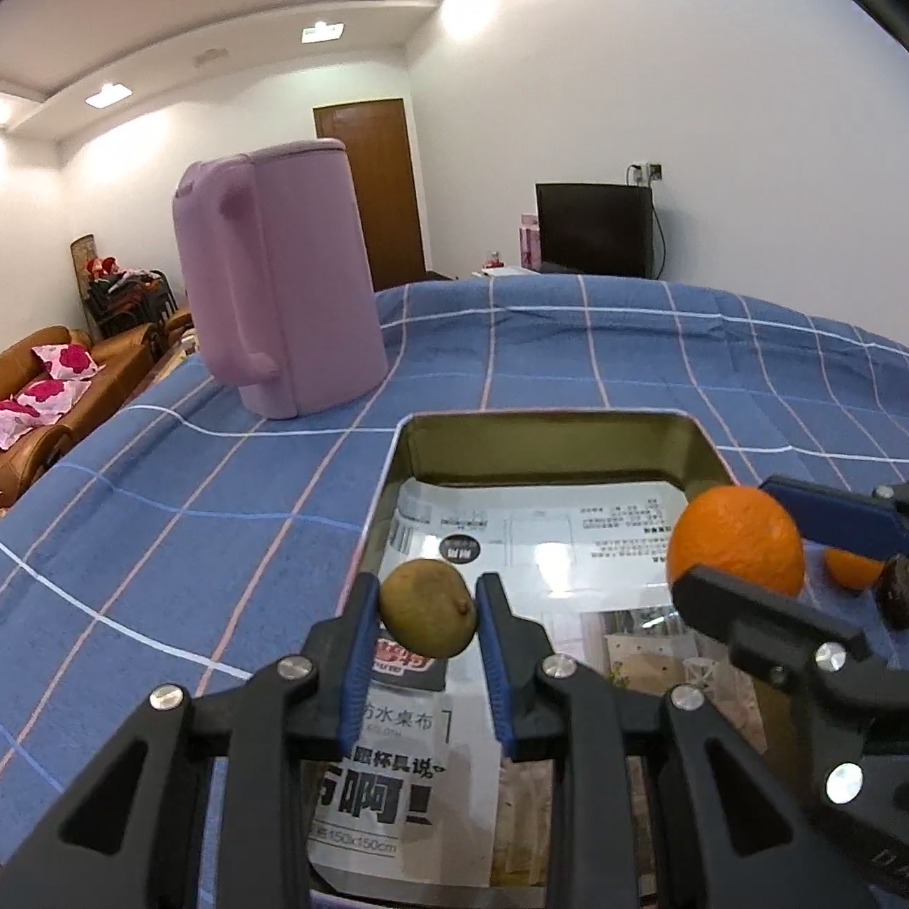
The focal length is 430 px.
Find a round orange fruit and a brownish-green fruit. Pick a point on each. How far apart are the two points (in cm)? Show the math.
Round orange fruit: pixel (739, 531), depth ≈ 8.9 cm
Brownish-green fruit: pixel (428, 610), depth ≈ 10.2 cm
Gap in the image plane ≈ 8.3 cm
Depth gap = 10.2 − 8.9 = 1.3 cm
Total distance = √(gap in the image plane² + depth gap²) = √(8.3² + 1.3²) = 8.4 cm
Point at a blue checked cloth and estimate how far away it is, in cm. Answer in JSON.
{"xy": [184, 550], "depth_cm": 21.0}
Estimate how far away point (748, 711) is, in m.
0.10
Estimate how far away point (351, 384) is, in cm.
33.6
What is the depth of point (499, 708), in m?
0.07
